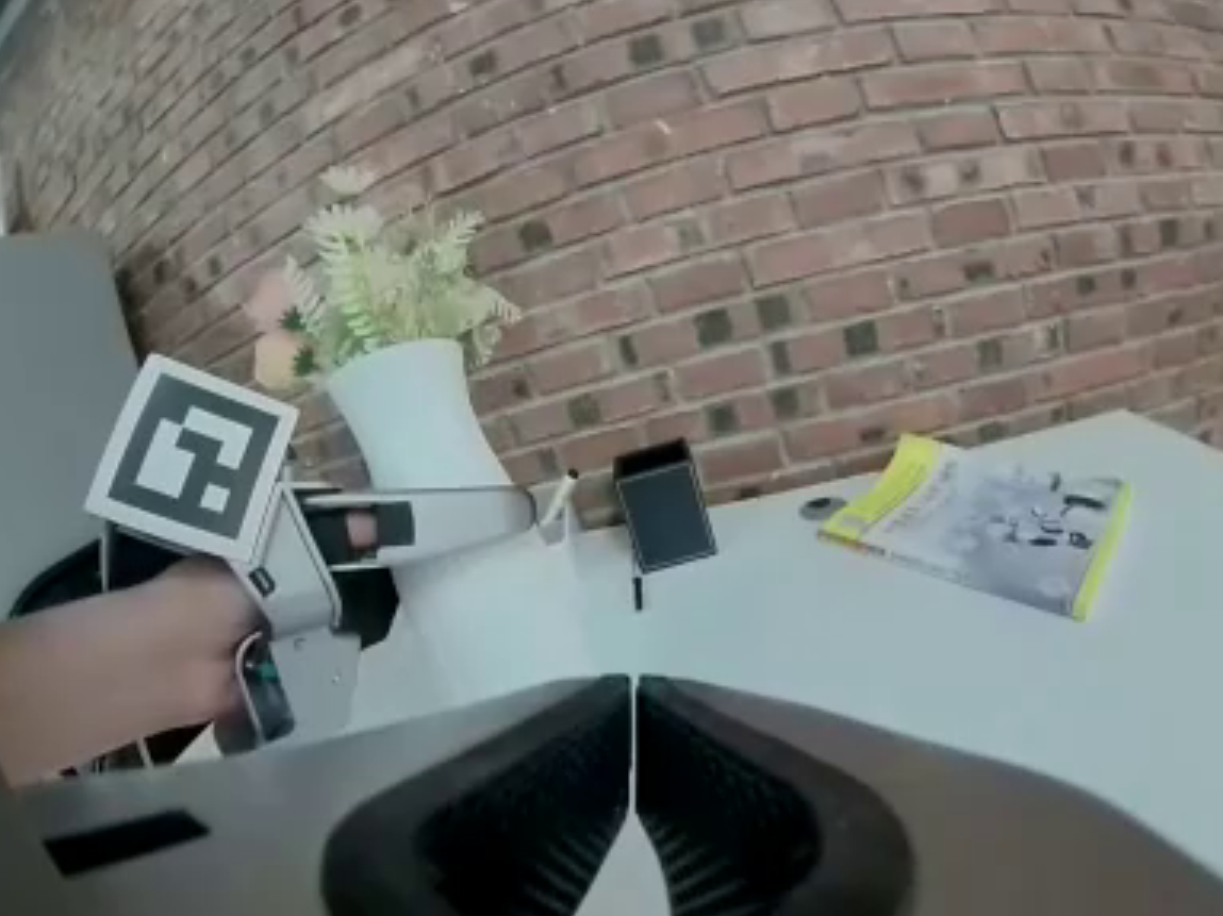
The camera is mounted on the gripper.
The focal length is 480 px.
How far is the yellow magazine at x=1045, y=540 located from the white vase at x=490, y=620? 43.4 cm
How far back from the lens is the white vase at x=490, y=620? 22.9 cm
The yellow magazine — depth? 33.9 cm
